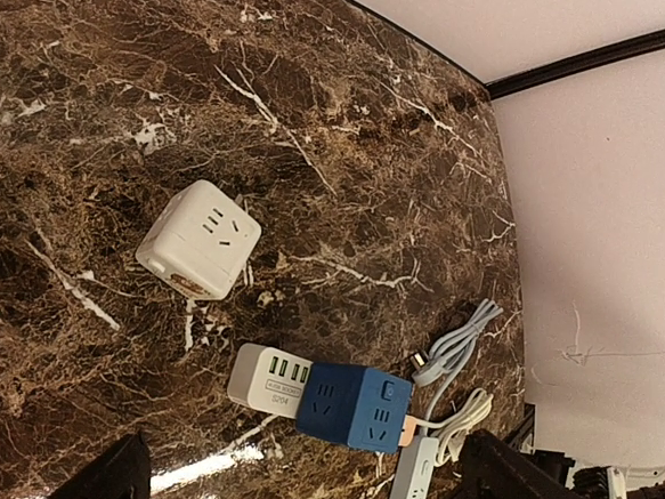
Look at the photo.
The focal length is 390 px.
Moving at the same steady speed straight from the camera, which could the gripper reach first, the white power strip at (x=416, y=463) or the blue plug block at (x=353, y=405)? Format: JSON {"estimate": "the blue plug block"}
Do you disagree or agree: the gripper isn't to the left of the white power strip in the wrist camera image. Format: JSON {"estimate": "disagree"}
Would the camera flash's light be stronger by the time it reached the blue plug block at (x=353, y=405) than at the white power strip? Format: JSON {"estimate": "yes"}
